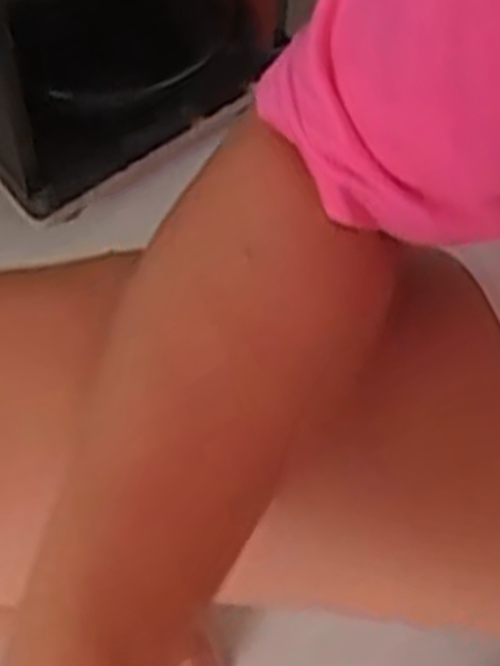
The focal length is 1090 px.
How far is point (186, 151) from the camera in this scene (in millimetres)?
943

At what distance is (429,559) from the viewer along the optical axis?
18.17 inches

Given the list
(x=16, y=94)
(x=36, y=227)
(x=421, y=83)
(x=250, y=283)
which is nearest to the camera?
(x=421, y=83)

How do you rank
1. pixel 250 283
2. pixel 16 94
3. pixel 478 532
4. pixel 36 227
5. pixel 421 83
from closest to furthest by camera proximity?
pixel 421 83
pixel 250 283
pixel 478 532
pixel 16 94
pixel 36 227

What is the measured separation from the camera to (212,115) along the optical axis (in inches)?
37.05

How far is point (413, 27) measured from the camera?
1.018ft

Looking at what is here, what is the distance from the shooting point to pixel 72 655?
266mm

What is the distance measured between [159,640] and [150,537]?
27mm

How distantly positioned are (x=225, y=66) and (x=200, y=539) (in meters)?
0.658

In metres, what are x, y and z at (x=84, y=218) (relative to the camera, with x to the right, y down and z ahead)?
(-0.141, -0.097, 0.921)

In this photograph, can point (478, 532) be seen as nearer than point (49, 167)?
Yes

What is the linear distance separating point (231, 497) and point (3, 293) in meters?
0.115

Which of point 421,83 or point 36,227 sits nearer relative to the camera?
point 421,83

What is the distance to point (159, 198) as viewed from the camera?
3.115 feet

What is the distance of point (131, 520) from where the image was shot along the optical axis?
0.306 m

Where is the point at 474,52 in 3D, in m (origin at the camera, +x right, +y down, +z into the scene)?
(0.062, -0.077, 0.299)

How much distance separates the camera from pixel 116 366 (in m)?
0.336

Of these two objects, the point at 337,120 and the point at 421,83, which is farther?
the point at 337,120

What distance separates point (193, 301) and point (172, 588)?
0.277 ft

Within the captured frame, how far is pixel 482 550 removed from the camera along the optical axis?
1.522 ft

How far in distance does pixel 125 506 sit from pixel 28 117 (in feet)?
1.902

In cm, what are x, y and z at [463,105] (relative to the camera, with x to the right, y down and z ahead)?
(6.1, -6.5, 30.9)

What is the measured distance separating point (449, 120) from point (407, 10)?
0.113 ft
